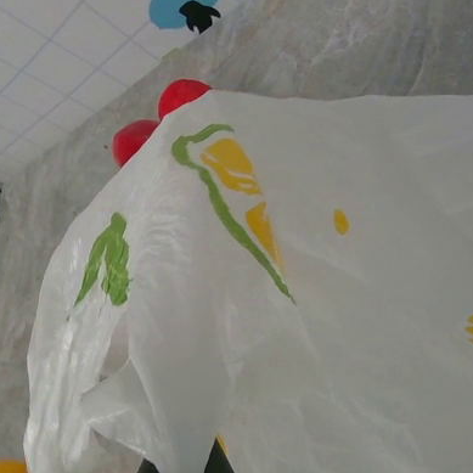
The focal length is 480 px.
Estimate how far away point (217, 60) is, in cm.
49.2
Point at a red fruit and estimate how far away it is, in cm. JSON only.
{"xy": [128, 141], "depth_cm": 43.5}
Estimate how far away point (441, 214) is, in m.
0.239
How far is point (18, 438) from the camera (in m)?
0.601
